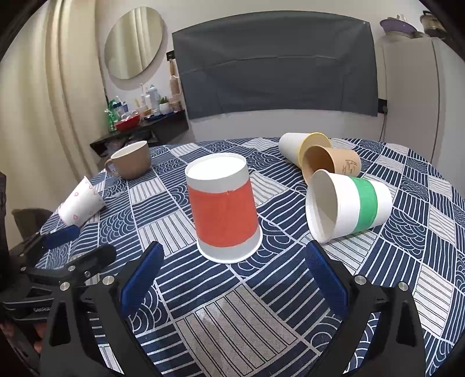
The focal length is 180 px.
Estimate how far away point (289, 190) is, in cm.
26.2
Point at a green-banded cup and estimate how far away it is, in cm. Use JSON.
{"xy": [347, 204], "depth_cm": 13.2}
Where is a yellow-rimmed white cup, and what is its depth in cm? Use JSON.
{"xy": [302, 144], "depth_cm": 25.5}
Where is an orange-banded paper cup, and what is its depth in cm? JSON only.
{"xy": [223, 210], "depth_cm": 14.3}
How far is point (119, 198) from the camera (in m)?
0.317
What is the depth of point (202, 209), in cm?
14.7
